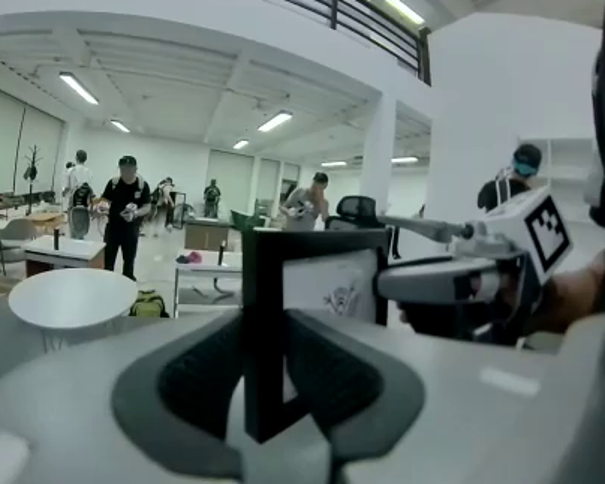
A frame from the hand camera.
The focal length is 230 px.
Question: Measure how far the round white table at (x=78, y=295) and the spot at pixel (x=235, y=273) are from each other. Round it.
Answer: 119 centimeters.

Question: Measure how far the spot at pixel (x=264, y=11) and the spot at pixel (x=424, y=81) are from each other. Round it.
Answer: 252 centimeters.

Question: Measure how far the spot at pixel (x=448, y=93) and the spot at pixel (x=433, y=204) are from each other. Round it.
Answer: 148 centimeters.

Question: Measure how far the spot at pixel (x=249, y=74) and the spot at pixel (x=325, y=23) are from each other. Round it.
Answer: 113 centimeters.

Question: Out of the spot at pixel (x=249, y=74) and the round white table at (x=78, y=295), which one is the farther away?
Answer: The spot at pixel (x=249, y=74).

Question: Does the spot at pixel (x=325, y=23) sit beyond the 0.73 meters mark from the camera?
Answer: Yes.

